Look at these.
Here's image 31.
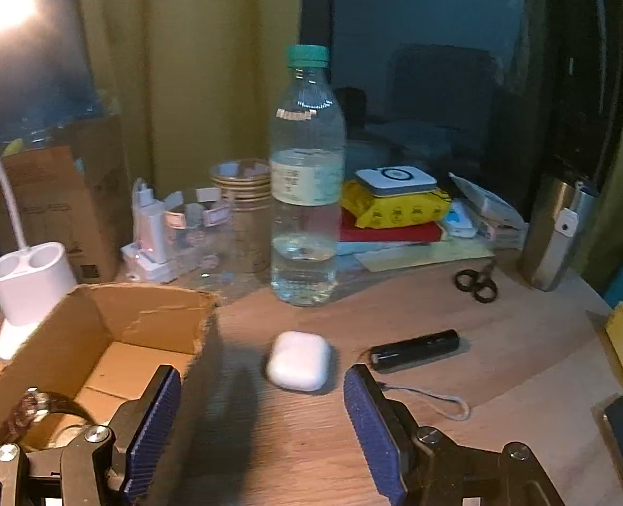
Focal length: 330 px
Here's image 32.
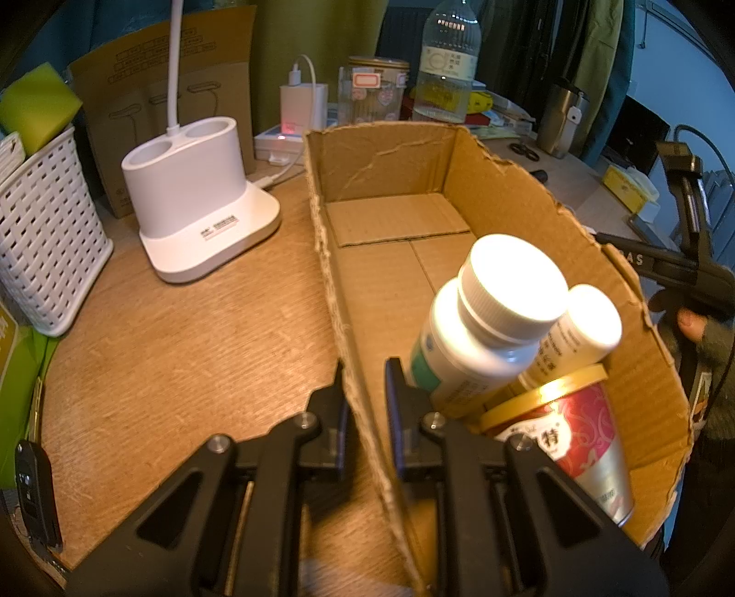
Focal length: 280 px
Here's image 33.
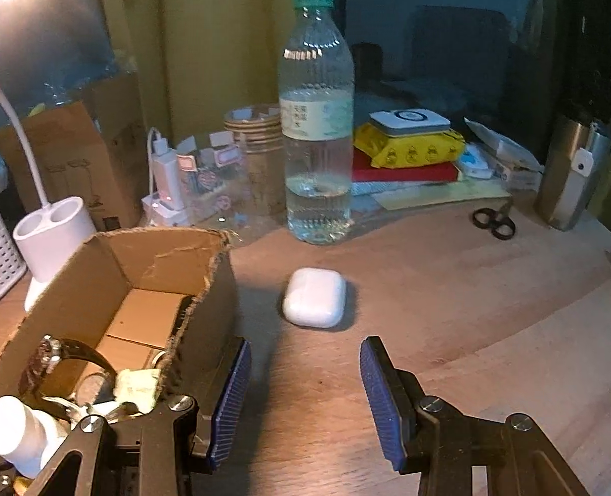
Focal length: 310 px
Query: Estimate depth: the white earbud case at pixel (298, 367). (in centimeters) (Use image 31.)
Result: 22.9 centimetres
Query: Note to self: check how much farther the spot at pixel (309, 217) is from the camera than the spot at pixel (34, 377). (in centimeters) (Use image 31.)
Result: 11.5 centimetres
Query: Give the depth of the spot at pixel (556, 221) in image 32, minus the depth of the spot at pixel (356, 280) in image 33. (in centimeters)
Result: -14.2 centimetres
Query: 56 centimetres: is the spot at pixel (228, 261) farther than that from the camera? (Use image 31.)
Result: no
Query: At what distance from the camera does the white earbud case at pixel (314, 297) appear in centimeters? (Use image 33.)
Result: 22.4 centimetres
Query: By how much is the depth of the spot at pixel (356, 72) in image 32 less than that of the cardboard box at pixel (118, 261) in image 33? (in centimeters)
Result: 4.1 centimetres
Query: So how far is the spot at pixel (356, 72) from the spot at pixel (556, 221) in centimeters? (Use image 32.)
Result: 20.4 centimetres
